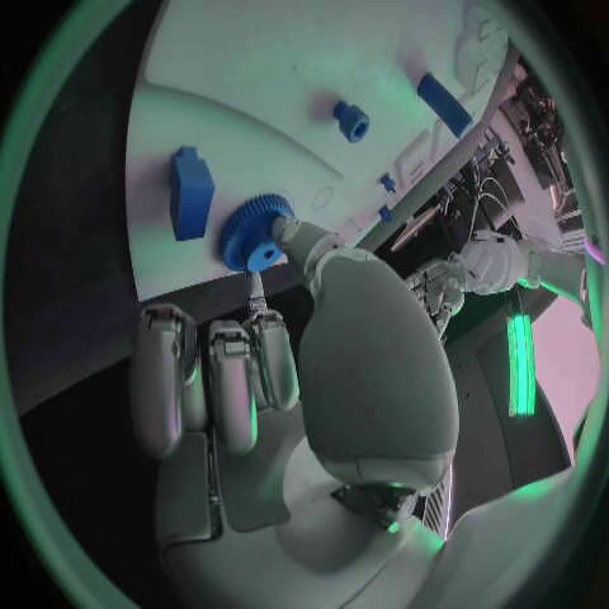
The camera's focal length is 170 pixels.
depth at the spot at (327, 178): 4.9 inches
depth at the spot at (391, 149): 5.1 inches
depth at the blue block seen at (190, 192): 1.7 inches
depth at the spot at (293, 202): 5.0 inches
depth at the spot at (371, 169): 5.7 inches
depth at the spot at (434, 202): 45.5 inches
